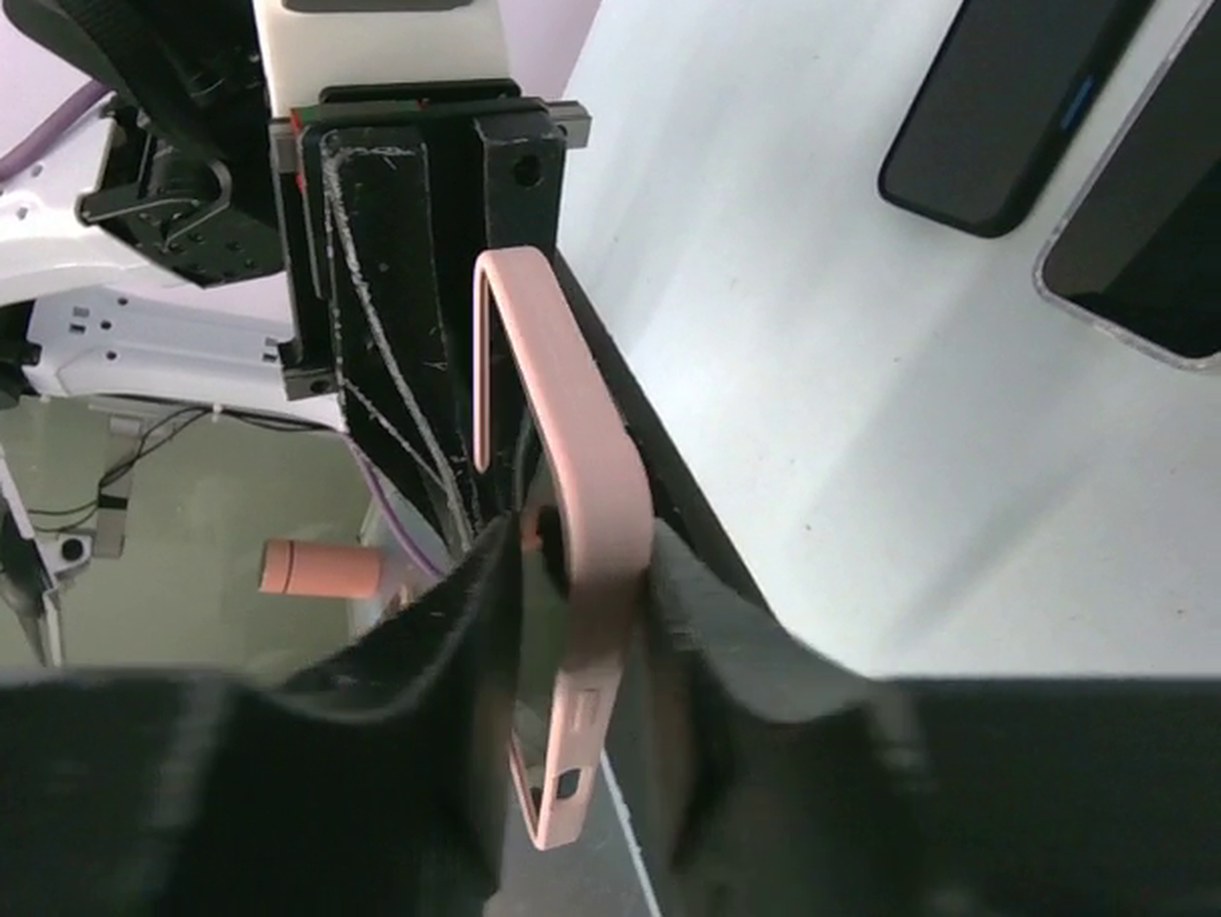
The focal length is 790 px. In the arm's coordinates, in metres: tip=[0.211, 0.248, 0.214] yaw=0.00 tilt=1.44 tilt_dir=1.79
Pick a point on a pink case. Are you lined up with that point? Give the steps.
Pink case: at (605, 498)
Going straight down, the gripper lands at: (1133, 621)
Gap right in the picture ≈ 0.032 m (measured parallel to the ground, though from here the point appears left of the landing spot)
Gap up in the picture ≈ -0.007 m (measured parallel to the ground, though from here the point appears above the landing spot)
Picture right, in the arm's axes = (cos(yaw), sin(yaw)) = (cos(0.00), sin(0.00)) = (1.000, 0.000)
Picture up, in the arm's axes = (-sin(yaw), cos(yaw)) = (0.000, 1.000)
Move = gap right × picture right + gap up × picture up = 0.032 × (1.000, 0.000) + (-0.007) × (0.000, 1.000) = (0.032, -0.007) m
Goal = tip + move = (0.211, 0.248) + (0.032, -0.007) = (0.243, 0.241) m
Distance to move = √(0.032² + (-0.007)²) = 0.033 m
Lined up (within 0.02 m)? 0.033 ≥ 0.02, so no
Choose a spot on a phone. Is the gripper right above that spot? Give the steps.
Phone: at (1048, 19)
Going straight down, the gripper lands at: (1133, 621)
Gap right in the picture ≈ 0.039 m (measured parallel to the ground, though from here the point appears left of the landing spot)
Gap up in the picture ≈ 0.210 m
Picture right, in the arm's axes = (cos(yaw), sin(yaw)) = (cos(0.00), sin(0.00)) = (1.000, 0.000)
Picture up, in the arm's axes = (-sin(yaw), cos(yaw)) = (0.000, 1.000)
Move = gap right × picture right + gap up × picture up = 0.039 × (1.000, 0.000) + 0.210 × (0.000, 1.000) = (0.039, 0.210) m
Goal = tip + move = (0.211, 0.248) + (0.039, 0.210) = (0.250, 0.458) m
Distance to move = √(0.039² + 0.210²) = 0.214 m
Lined up (within 0.02 m)? 0.214 ≥ 0.02, so no
